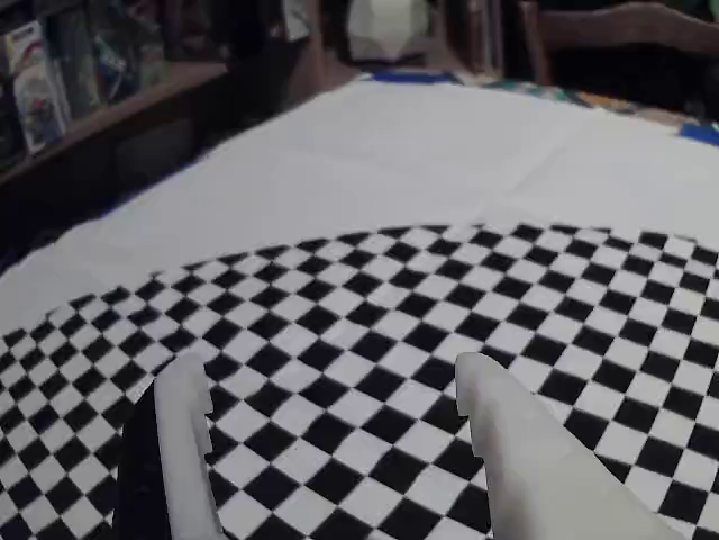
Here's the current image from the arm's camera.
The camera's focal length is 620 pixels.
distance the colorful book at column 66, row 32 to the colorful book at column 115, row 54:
117 millimetres.
